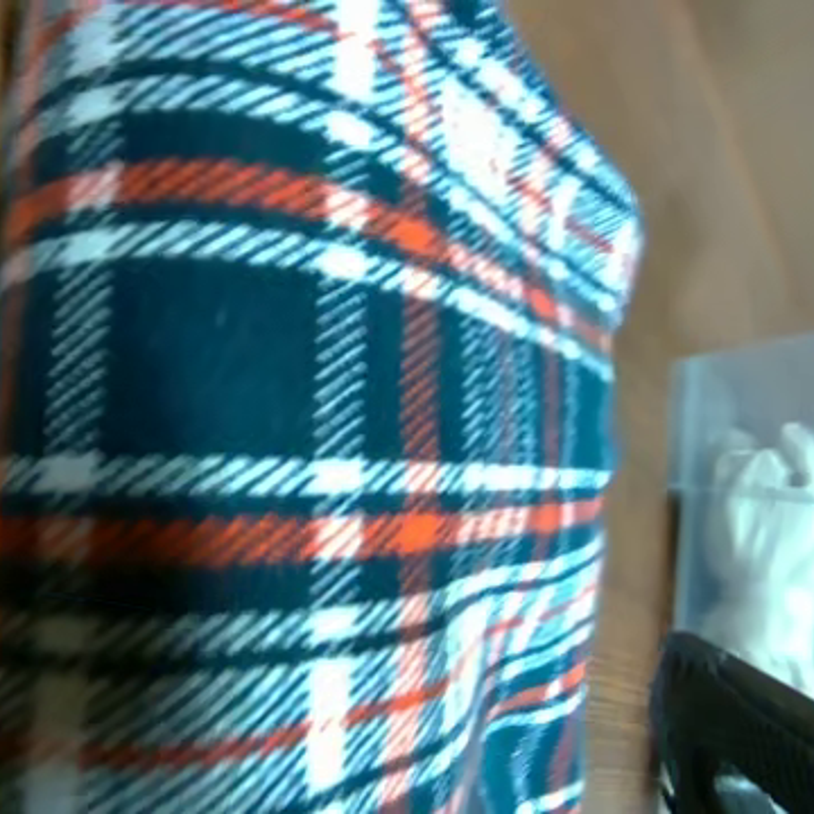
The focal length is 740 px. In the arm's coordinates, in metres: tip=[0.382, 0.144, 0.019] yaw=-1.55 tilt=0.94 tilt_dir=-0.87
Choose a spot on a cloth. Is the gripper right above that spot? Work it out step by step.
Cloth: pixel (317, 263)
Spot straight below the gripper: (301, 668)
Offset right in the image: about -0.011 m (measured in the arm's xy plane; from this camera angle, the point appears right of the landing spot)
Offset up in the image: about 0.049 m
Image right, in the arm's axes = (cos(yaw), sin(yaw)) = (cos(-1.55), sin(-1.55)) = (0.021, -1.000)
Image up, in the arm's axes = (-sin(yaw), cos(yaw)) = (1.000, 0.021)
Move = offset right * image right + offset up * image up = -0.011 * (0.021, -1.000) + 0.049 * (1.000, 0.021) = (0.049, 0.012) m
Target = tip + move = (0.382, 0.144) + (0.049, 0.012) = (0.431, 0.156) m
Distance to move = sqrt(0.049^2 + 0.012^2) = 0.050 m
Lined up (within 0.02 m)? 0.050 >= 0.02, so no
